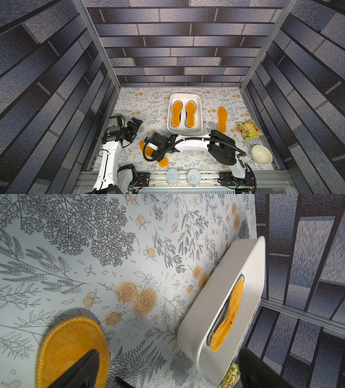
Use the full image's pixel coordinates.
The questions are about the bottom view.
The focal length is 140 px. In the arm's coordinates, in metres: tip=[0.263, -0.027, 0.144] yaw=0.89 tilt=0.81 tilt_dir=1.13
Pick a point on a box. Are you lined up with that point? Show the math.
Box: at (215, 301)
Going straight down, the gripper lands at: (94, 295)
Gap right in the picture ≈ 0.205 m
Gap up in the picture ≈ -0.062 m
Picture right, in the arm's axes = (cos(yaw), sin(yaw)) = (cos(0.89), sin(0.89)) = (0.629, 0.777)
Picture up, in the arm's axes = (-sin(yaw), cos(yaw)) = (-0.777, 0.629)
Move = gap right × picture right + gap up × picture up = 0.205 × (0.629, 0.777) + (-0.062) × (-0.777, 0.629) = (0.177, 0.120) m
New position = tip + move = (0.263, -0.027) + (0.177, 0.120) = (0.440, 0.093) m
Distance to move = √(0.177² + 0.120²) = 0.214 m
Lined up (within 0.02 m)? 0.214 ≥ 0.02, so no
